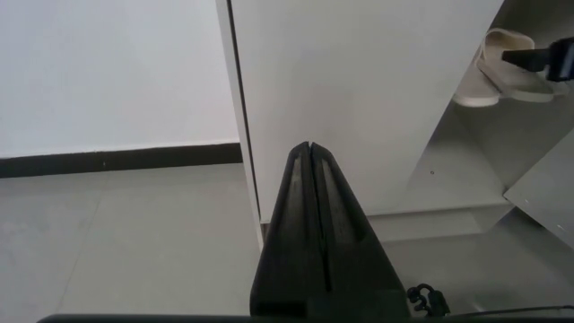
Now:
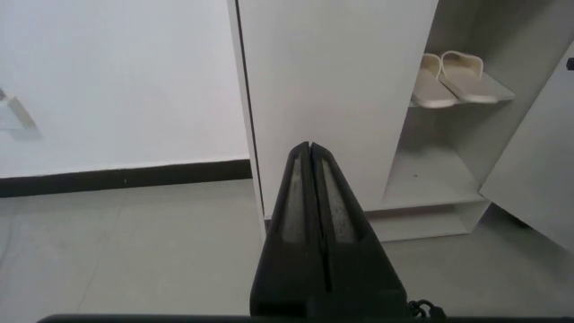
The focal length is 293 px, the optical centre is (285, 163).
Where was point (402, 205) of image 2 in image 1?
[416, 210]
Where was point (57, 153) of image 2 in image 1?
[21, 133]
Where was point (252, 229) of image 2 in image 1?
[246, 223]
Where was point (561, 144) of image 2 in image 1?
out of view
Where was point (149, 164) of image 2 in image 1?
[130, 147]
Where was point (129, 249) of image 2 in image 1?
[110, 244]
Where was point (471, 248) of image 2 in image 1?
[484, 251]
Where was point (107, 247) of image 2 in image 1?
[85, 240]
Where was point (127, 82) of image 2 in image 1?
[94, 54]
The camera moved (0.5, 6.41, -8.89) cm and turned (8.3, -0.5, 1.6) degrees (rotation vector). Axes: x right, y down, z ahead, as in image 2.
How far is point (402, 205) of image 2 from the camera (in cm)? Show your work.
Match in image 1: (416, 210)
Lens distortion: small
Without the rotation = (416, 210) rotated by (-8.3, 0.5, -1.6) degrees = (426, 251)
Parallax in y = 251 - 205 = 46 px
Pixels from centre = 251 - 163 = 88 px
Depth = (focal length × move down - pixels from centre × move ahead) / parallax = (293 × 6.41 - 88 × (-8.89)) / 46 = (1878.13 - (-782.32)) / 46 = 2660.45 / 46 = 57.8 cm
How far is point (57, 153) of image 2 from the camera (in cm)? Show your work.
Match in image 1: (21, 133)
Lens distortion: small
Without the rotation = (21, 133) rotated by (-8.3, 0.5, -1.6) degrees = (26, 183)
Parallax in x = 26 - 57 = -31 px
Pixels from centre = 26 - 285 = -259 px
Depth = (focal length × move right - pixels from centre × move ahead) / parallax = (293 × 0.5 - (-259) × (-8.89)) / (-31) = (146.5 - 2302.51) / (-31) = -2156.01 / (-31) = 69.5 cm
